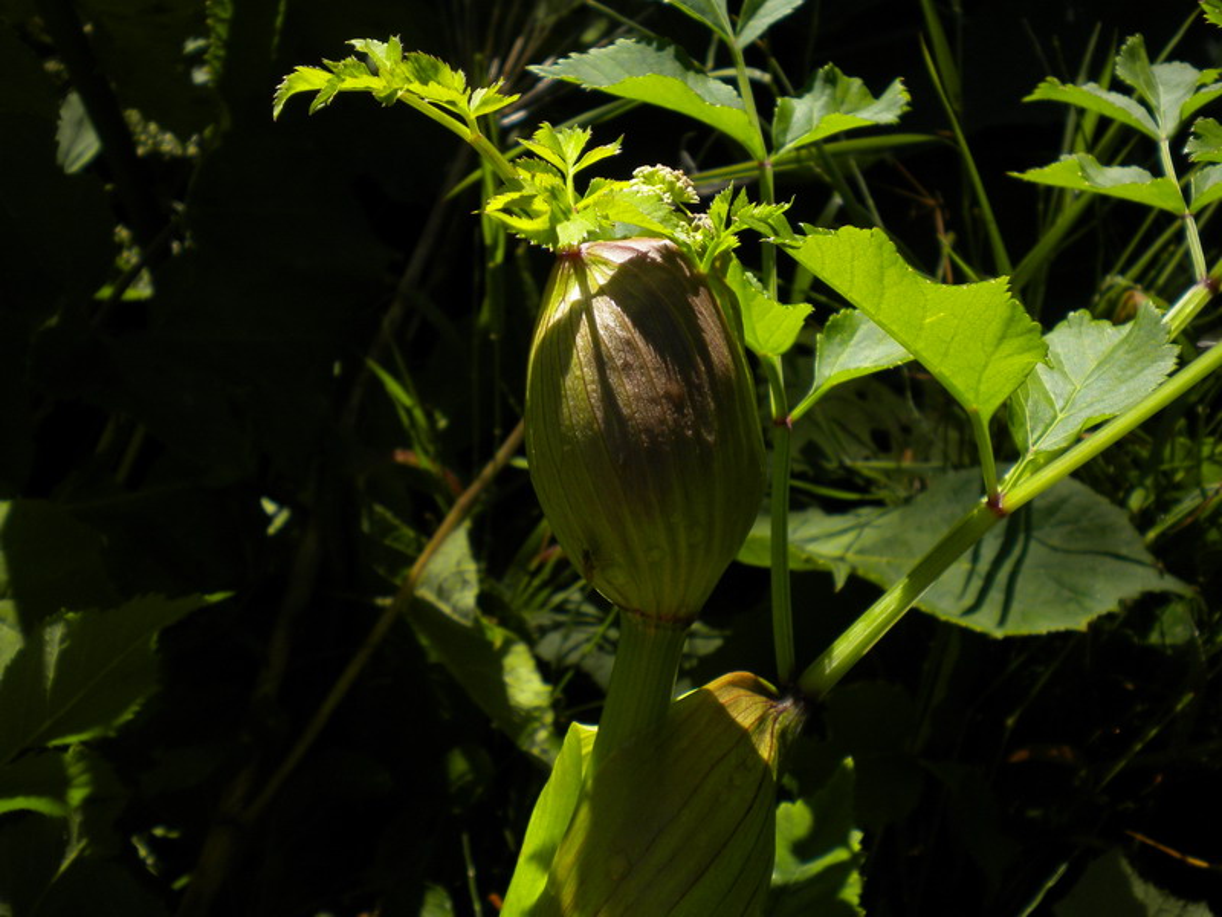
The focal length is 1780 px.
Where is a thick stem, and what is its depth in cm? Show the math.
Position in the image: (639, 680)
Edges: (596, 767), (663, 621)
Size in the image = √((663 - 596)² + (767 - 621)²) = 161 px
Actual size ≈ 3.4 cm
Depth = focal length × actual size / size in the image = 1780 × 3.4 / 161 = 37.6 cm
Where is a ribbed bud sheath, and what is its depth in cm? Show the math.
Position in the image: (642, 425)
Edges: (614, 242), (669, 621)
Size in the image = √((669 - 614)² + (621 - 242)²) = 383 px
Actual size ≈ 7.5 cm
Depth = focal length × actual size / size in the image = 1780 × 7.5 / 383 = 34.9 cm
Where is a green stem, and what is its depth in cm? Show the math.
Position in the image: (779, 524)
Edges: (776, 356), (785, 683)
Size in the image = √((785 - 776)² + (683 - 356)²) = 327 px
Actual size ≈ 6.9 cm
Depth = focal length × actual size / size in the image = 1780 × 6.9 / 327 = 37.6 cm
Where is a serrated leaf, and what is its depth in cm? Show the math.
Position in the image: (1002, 567)
Edges: (749, 537), (1183, 586)
Size in the image = √((1183 - 749)² + (586 - 537)²) = 437 px
Actual size ≈ 12.6 cm
Depth = focal length × actual size / size in the image = 1780 × 12.6 / 437 = 51.3 cm
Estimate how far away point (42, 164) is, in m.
0.560
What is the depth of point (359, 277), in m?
0.611
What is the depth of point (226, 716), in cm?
56.8
